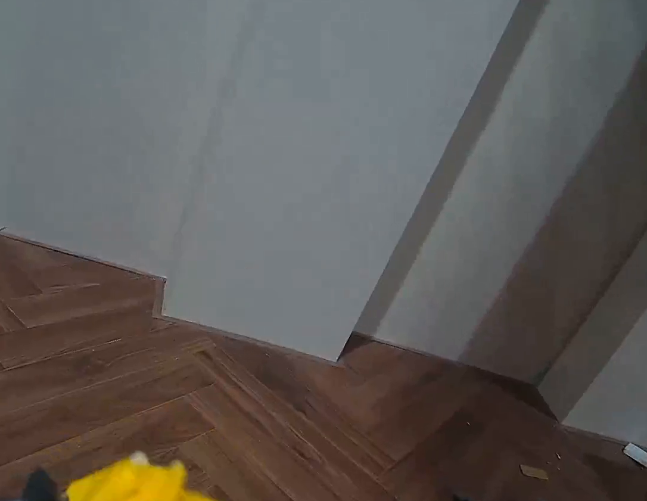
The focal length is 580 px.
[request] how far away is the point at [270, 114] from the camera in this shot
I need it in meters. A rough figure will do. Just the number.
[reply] 1.28
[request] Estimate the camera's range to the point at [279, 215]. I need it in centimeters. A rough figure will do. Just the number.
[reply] 138
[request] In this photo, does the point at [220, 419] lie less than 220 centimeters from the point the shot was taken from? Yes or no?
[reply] Yes.
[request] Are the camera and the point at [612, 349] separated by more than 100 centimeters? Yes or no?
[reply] Yes.
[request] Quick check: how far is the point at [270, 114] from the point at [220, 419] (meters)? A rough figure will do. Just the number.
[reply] 0.66
